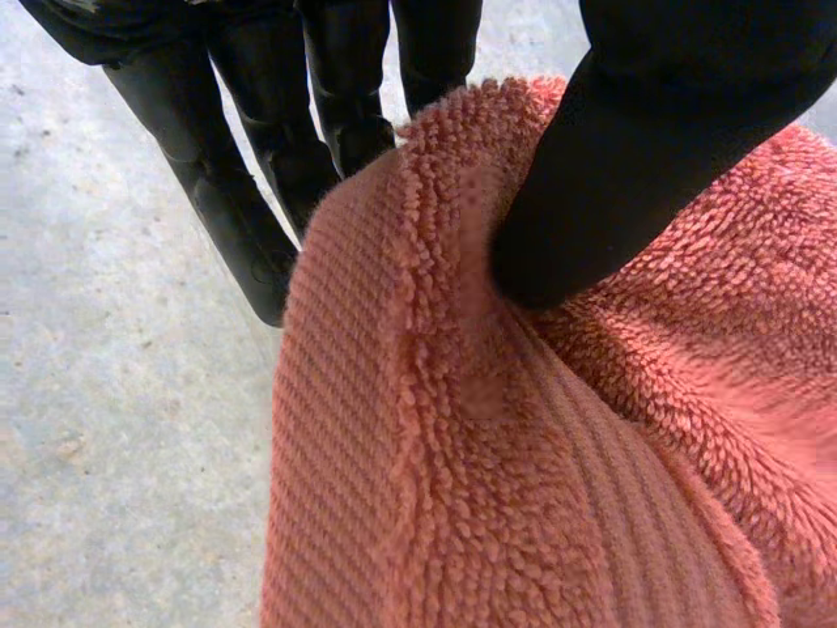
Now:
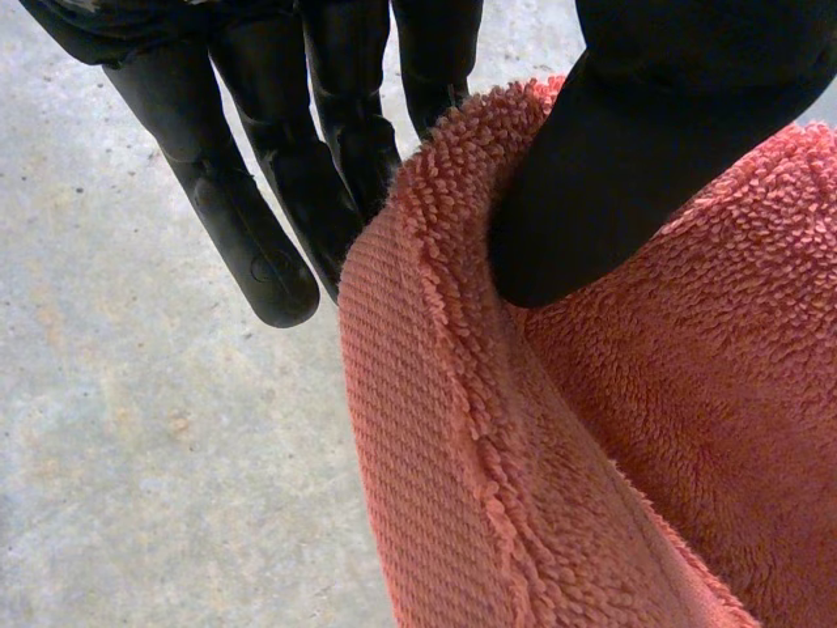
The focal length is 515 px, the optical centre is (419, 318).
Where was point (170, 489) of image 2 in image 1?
[65, 520]
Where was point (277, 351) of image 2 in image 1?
[180, 359]
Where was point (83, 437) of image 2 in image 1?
out of view
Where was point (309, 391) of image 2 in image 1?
[218, 399]
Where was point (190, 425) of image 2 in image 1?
[84, 447]
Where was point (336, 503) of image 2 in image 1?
[255, 512]
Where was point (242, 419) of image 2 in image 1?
[145, 434]
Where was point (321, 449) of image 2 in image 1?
[236, 459]
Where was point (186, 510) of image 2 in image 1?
[85, 540]
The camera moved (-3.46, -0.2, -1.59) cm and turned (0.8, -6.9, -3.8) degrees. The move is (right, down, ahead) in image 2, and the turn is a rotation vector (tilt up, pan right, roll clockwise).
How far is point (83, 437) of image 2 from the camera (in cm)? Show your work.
Match in image 1: out of view, so can't triangulate
Depth ≈ 60.9 cm
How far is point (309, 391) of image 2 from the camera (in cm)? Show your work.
Match in image 1: (218, 399)
Lens distortion: small
With the camera's turn undone = (218, 399) rotated by (-0.8, 6.9, 3.8) degrees = (281, 392)
Parallax in x = 281 − 309 = -28 px
Pixels from centre = 281 − 419 = -138 px
Depth = (focal length × move right − pixels from centre × move ahead) / parallax = (515 × (-3.46) − (-138) × (-1.59)) / (-28) = (-1781.9 − 219.42) / (-28) = -2001.32 / (-28) = 71.5 cm
